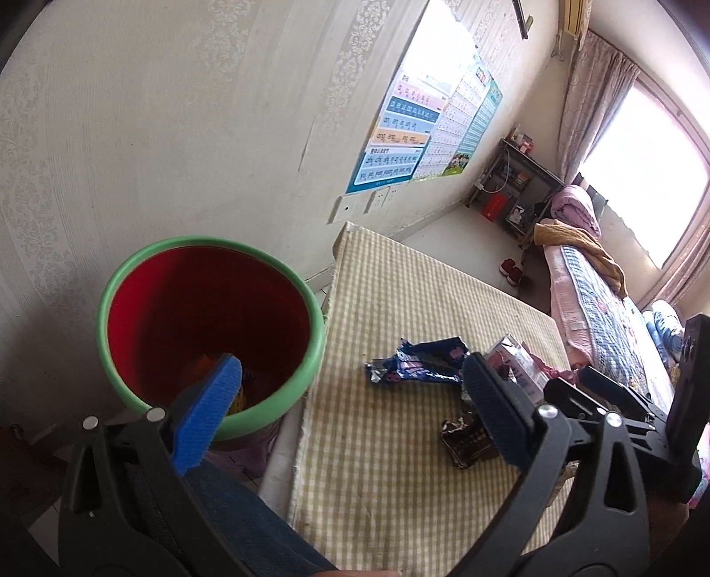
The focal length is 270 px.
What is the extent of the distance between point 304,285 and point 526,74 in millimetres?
2162

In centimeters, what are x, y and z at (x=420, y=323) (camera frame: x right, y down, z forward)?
(9.6, 6.4, 38.2)

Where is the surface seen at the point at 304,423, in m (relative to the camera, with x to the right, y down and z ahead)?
(-0.046, 0.136, 0.229)

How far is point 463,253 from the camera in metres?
1.631

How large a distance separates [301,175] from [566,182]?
2577 mm

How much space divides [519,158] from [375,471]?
270.7 cm

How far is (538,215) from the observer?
6.751ft

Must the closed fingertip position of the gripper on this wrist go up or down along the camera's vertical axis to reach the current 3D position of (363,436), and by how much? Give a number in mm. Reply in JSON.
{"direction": "down", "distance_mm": 123}

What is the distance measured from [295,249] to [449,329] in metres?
0.456

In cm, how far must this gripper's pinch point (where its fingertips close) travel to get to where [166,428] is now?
9.2

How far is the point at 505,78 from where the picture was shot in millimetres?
994

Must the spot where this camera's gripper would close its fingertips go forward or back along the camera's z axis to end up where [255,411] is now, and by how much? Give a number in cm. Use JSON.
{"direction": "forward", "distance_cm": 5.6}

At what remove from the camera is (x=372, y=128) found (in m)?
0.585

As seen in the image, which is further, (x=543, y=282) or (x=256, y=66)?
(x=543, y=282)

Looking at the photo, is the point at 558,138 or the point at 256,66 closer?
the point at 256,66

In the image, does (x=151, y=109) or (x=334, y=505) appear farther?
(x=151, y=109)

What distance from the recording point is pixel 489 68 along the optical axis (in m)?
0.782

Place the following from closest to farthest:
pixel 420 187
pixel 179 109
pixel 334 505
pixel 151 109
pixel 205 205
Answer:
pixel 334 505, pixel 151 109, pixel 179 109, pixel 205 205, pixel 420 187

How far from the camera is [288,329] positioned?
0.339 metres

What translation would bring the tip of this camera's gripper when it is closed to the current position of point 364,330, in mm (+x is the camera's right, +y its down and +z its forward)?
(15, 30, 207)

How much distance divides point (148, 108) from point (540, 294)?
68.27 inches

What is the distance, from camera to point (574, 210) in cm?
157.0

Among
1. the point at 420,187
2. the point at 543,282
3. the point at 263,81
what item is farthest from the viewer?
the point at 543,282

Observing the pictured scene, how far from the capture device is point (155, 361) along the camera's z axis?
31.3 centimetres

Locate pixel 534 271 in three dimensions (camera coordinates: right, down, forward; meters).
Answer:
(1.234, -0.048, 1.573)

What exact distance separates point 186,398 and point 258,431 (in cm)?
16.9

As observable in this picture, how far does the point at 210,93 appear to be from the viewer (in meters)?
0.258
